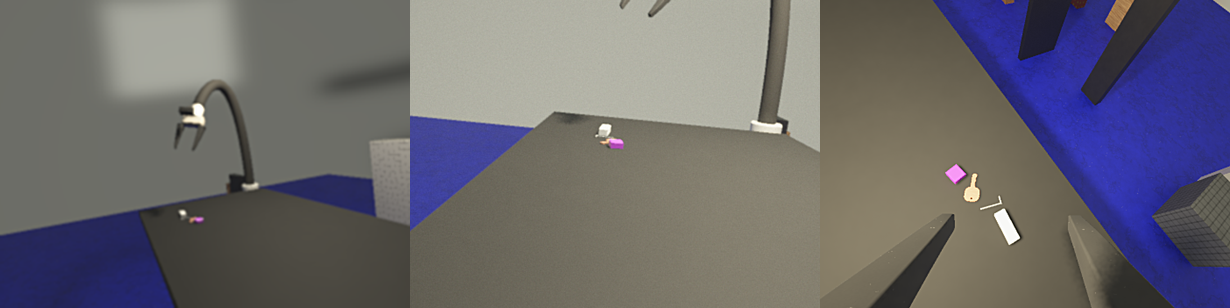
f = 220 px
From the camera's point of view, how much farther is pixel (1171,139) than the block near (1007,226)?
Looks like 1385 millimetres.
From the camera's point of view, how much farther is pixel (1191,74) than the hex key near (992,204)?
Looks like 1823 millimetres.
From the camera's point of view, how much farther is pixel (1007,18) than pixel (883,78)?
Looks like 1557 millimetres.
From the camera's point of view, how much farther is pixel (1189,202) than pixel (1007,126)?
Looks like 725 millimetres.
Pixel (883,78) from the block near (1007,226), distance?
425 millimetres or so.
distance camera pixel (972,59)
I'd say 569 millimetres.
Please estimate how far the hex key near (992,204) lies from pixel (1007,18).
roughly 2144 millimetres
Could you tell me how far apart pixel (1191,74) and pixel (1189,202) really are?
Around 1709 millimetres.
